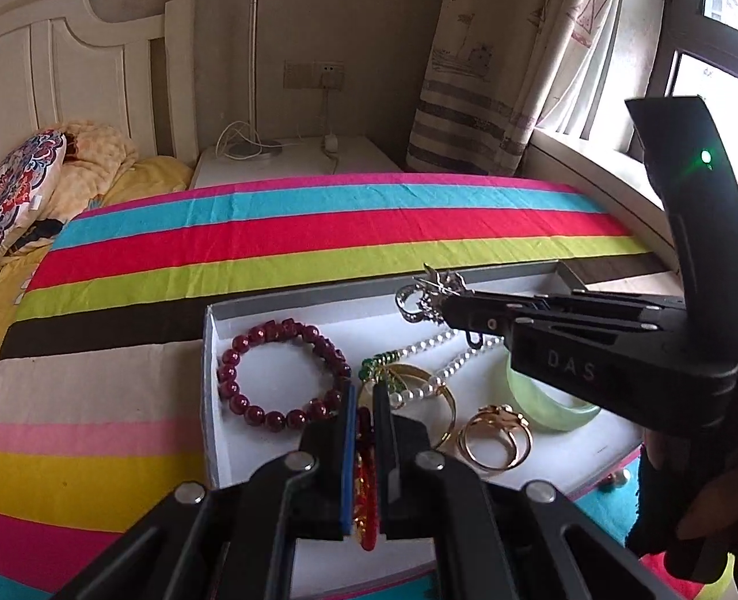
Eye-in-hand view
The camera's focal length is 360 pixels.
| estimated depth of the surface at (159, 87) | 72.6 cm |
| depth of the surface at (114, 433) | 16.3 cm |
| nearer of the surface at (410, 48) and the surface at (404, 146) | The surface at (410, 48) |
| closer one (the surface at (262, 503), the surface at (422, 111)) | The surface at (262, 503) |
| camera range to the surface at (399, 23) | 82.5 cm |
